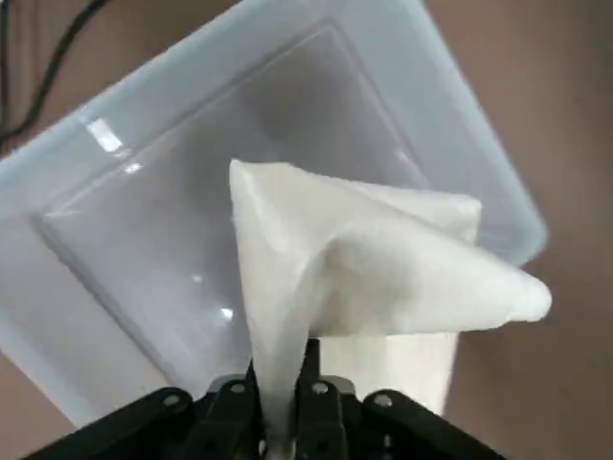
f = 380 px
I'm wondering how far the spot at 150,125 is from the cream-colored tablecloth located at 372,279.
~228 mm
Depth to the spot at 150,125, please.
~292 mm
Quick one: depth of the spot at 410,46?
~260 mm
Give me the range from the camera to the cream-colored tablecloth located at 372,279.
~148 mm
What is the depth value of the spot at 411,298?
~151 mm
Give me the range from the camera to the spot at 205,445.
~77 mm
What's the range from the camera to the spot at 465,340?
~370 mm
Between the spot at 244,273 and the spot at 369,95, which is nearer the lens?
the spot at 244,273
